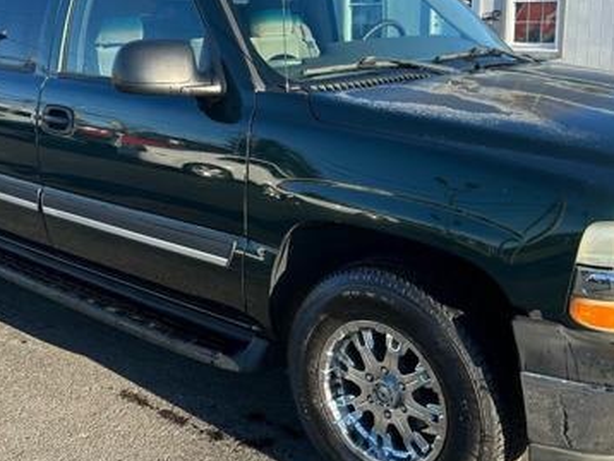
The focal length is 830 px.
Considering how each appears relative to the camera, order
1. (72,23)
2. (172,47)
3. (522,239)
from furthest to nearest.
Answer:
1. (72,23)
2. (172,47)
3. (522,239)

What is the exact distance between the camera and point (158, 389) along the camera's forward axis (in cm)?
396

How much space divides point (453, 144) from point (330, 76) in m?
0.79

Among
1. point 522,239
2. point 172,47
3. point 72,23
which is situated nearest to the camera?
point 522,239

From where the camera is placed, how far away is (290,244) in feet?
10.1

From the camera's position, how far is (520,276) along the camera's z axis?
248 centimetres

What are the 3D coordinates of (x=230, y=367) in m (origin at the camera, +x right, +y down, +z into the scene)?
(-0.30, 0.53, 3.26)

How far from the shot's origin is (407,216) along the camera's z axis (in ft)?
8.72

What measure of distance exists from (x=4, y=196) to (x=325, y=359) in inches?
87.3

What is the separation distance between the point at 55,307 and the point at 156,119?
6.78ft

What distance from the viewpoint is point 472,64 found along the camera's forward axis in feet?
12.1

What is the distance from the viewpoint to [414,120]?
9.10ft

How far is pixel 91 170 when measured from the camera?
3.76 meters

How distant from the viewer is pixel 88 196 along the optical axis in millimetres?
3826

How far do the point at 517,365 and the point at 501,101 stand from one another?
3.18 ft

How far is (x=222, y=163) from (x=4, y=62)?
5.58 feet

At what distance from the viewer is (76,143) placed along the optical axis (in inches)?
149

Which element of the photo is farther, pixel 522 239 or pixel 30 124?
pixel 30 124

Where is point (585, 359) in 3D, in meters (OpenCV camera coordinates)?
(0.81, 0.37, 2.42)

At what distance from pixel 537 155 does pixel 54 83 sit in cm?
238

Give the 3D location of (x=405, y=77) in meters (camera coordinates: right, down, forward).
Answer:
(0.40, -0.62, 3.34)

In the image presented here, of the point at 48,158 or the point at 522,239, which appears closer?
the point at 522,239

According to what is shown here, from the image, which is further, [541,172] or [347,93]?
[347,93]
